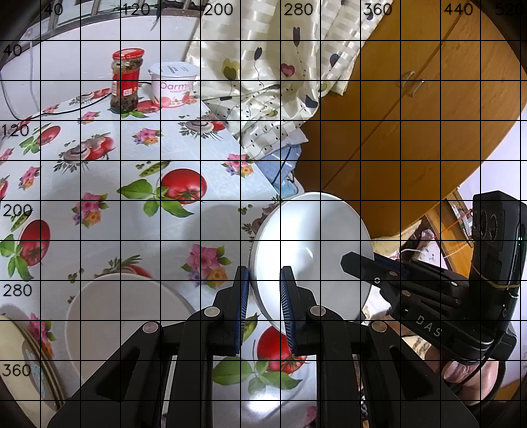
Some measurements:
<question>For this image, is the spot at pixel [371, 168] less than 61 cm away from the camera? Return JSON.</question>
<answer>{"estimate": false}</answer>
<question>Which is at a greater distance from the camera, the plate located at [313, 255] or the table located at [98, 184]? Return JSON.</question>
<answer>{"estimate": "table"}</answer>
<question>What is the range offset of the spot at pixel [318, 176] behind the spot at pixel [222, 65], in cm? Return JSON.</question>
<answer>{"estimate_cm": 55.6}</answer>
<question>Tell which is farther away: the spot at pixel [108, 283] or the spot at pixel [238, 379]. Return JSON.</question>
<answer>{"estimate": "spot at pixel [238, 379]"}</answer>
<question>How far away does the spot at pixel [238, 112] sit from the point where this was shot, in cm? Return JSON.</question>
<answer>{"estimate_cm": 51.4}</answer>
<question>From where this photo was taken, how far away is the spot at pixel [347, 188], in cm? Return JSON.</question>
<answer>{"estimate_cm": 89.8}</answer>
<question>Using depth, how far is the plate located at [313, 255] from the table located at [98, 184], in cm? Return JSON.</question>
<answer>{"estimate_cm": 29.2}</answer>
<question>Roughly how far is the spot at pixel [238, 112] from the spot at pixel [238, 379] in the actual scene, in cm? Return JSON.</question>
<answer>{"estimate_cm": 59.0}</answer>
